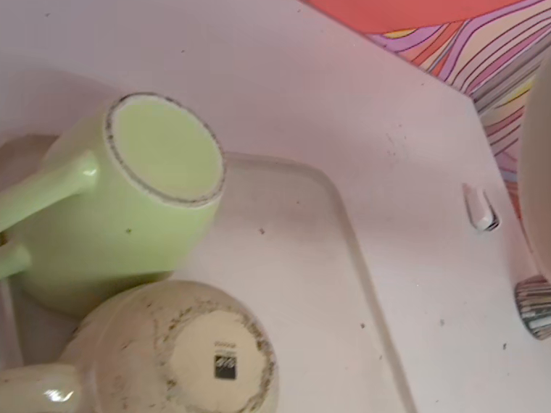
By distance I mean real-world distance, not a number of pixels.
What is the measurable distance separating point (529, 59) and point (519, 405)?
57.7 cm

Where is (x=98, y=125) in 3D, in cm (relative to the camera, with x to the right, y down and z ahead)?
(-7.0, -3.0, 23.7)

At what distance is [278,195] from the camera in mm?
433

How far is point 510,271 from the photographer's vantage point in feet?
2.11

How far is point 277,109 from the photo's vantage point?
491 mm

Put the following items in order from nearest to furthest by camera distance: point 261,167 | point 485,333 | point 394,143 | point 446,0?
point 261,167, point 485,333, point 394,143, point 446,0

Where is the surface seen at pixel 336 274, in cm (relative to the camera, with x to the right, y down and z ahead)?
(5.6, 5.7, 43.0)

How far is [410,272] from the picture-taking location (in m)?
0.50

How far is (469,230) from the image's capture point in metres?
0.62

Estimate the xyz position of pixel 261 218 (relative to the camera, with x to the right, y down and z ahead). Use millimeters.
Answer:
(-7, 10, 410)

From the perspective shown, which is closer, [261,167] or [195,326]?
[195,326]

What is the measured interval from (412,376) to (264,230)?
185 millimetres

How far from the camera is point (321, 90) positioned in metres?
0.55

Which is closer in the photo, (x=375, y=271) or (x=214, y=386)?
(x=214, y=386)

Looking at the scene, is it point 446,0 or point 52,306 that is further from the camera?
point 446,0

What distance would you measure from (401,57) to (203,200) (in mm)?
612

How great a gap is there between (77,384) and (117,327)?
0.081ft

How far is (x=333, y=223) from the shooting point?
0.46m

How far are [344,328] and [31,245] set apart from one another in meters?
0.23

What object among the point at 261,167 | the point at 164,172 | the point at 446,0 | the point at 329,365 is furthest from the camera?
the point at 446,0

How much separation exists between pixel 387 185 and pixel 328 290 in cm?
18.0

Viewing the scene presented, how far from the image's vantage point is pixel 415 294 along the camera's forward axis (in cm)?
48.6

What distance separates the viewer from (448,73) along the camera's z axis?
81.7cm
